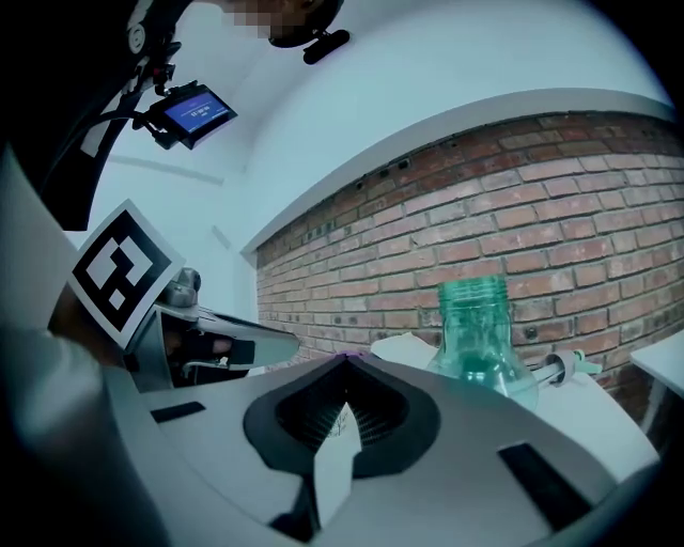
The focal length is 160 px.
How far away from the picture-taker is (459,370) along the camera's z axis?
0.105 m

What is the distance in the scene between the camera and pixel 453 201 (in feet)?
1.271

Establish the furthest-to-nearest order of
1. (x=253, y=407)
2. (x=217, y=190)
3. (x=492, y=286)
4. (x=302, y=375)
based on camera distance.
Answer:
1. (x=217, y=190)
2. (x=492, y=286)
3. (x=302, y=375)
4. (x=253, y=407)

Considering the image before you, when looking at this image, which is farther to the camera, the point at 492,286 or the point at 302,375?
the point at 492,286

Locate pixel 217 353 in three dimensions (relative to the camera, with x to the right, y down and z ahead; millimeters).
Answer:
(-81, 48, 79)

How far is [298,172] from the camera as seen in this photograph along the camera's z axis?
636 millimetres

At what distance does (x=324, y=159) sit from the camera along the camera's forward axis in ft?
1.743

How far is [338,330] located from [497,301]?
583mm

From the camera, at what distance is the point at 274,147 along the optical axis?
89.0cm

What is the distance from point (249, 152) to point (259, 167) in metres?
0.666

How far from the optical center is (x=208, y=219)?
1.044m

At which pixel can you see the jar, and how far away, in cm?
(481, 332), 10.0 cm

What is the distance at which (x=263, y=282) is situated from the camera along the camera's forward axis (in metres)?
1.109

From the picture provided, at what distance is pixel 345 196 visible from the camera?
0.645 m

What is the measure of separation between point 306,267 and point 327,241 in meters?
0.181

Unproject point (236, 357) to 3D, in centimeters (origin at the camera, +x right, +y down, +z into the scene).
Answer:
(-7.1, 5.3, 8.5)

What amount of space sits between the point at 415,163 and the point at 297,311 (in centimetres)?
82.3

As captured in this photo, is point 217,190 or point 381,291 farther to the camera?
point 217,190
